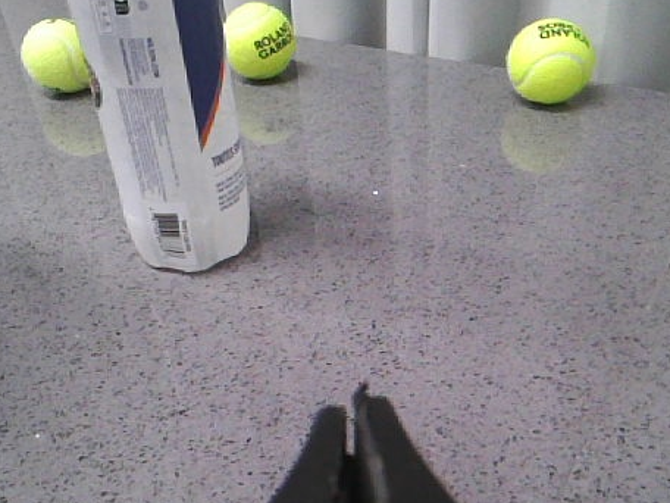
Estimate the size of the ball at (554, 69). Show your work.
True span: about 6.6 cm
Edge pixels: (528, 25), (570, 95)
Apparent span = sqrt((570 - 528)^2 + (95 - 25)^2) = 82 px
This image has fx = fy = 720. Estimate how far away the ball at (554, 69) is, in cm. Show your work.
Distance = focal length * true span / apparent span = 720 * 6.6 / 82 = 58.0 cm
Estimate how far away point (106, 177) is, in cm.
53.4
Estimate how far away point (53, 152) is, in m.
0.571
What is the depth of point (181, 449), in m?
0.318
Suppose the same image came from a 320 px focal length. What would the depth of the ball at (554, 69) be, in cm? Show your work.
Distance = focal length * true span / apparent span = 320 * 6.6 / 82 = 25.8 cm
